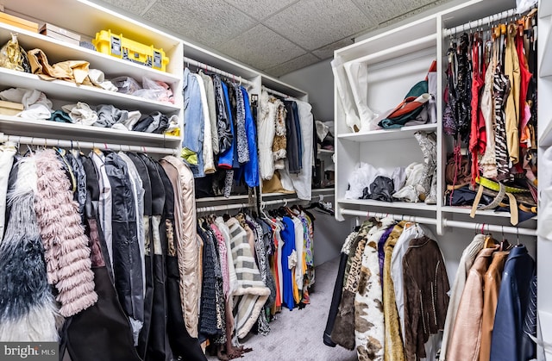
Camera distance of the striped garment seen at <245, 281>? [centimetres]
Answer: 228.9
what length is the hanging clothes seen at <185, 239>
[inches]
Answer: 43.3
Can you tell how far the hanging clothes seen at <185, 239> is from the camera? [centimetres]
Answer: 192.9
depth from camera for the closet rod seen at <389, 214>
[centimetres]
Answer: 200.9
